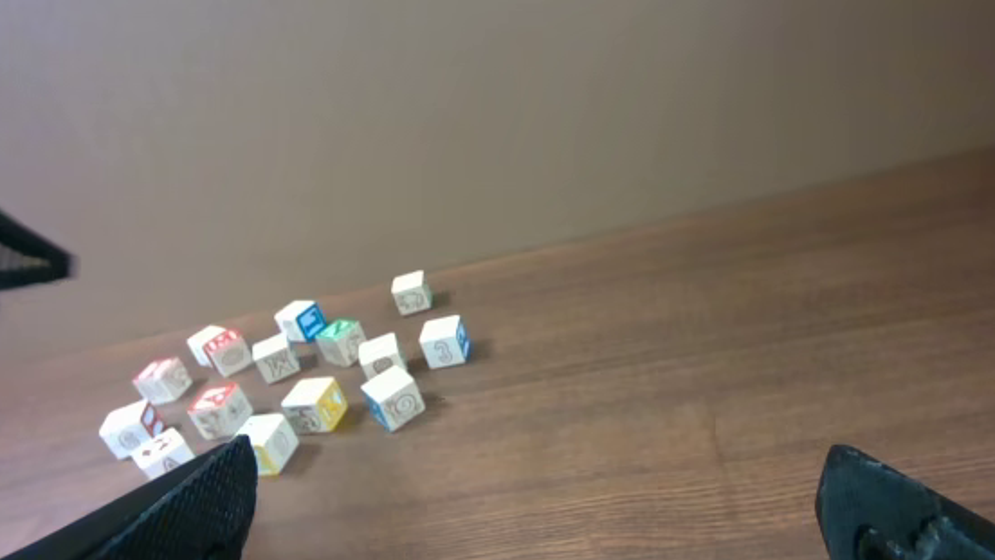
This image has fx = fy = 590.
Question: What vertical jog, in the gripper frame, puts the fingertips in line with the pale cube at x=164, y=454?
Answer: Down: 22.0 cm

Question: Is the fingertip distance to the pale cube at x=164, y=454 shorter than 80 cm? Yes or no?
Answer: Yes

